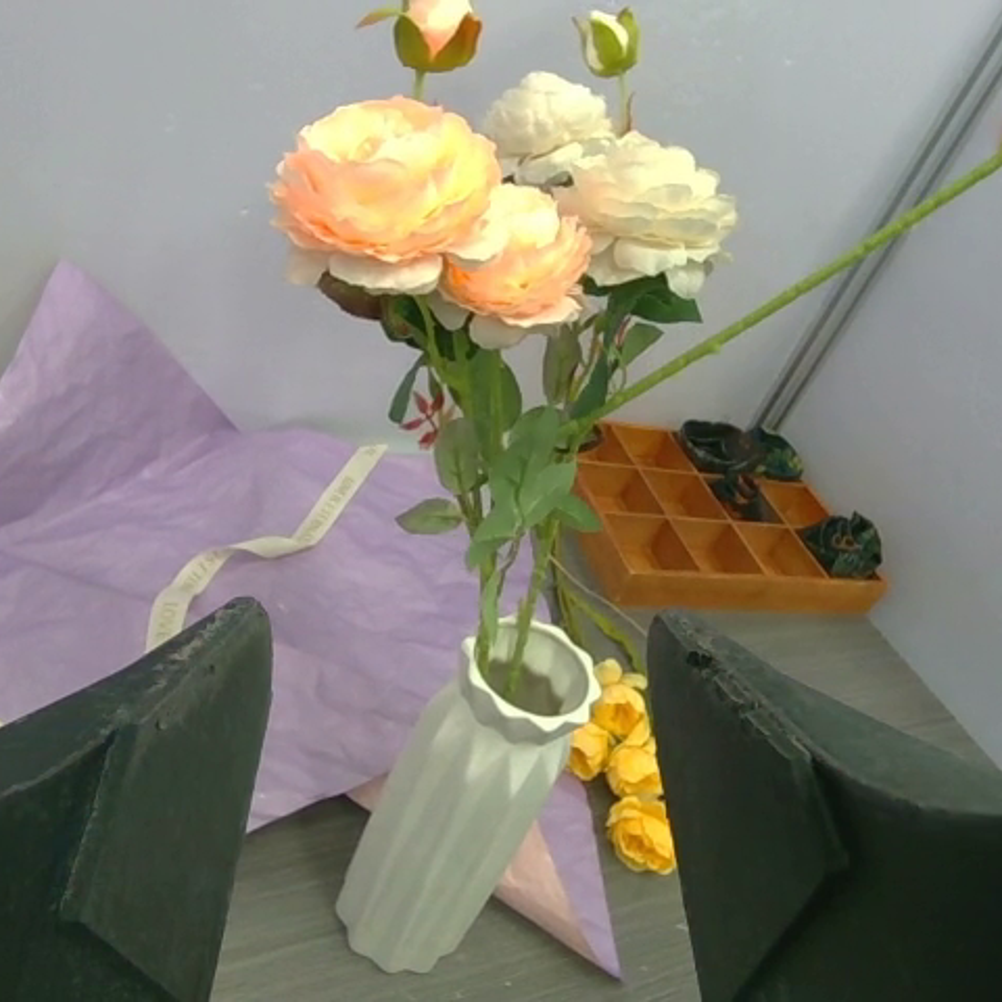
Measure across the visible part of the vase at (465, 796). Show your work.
Real size: about 7.6 cm
Endpoints: (397, 759), (527, 830)
Apparent size = sqrt((527 - 397)^2 + (830 - 759)^2) = 148 px
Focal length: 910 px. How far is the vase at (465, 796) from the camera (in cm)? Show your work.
Depth = focal length * real size / apparent size = 910 * 7.6 / 148 = 46.7 cm
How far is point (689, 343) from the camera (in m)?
1.038
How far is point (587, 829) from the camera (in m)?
0.658
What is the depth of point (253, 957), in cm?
51.9
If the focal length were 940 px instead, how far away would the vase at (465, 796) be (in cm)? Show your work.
Depth = focal length * real size / apparent size = 940 * 7.6 / 148 = 48.3 cm
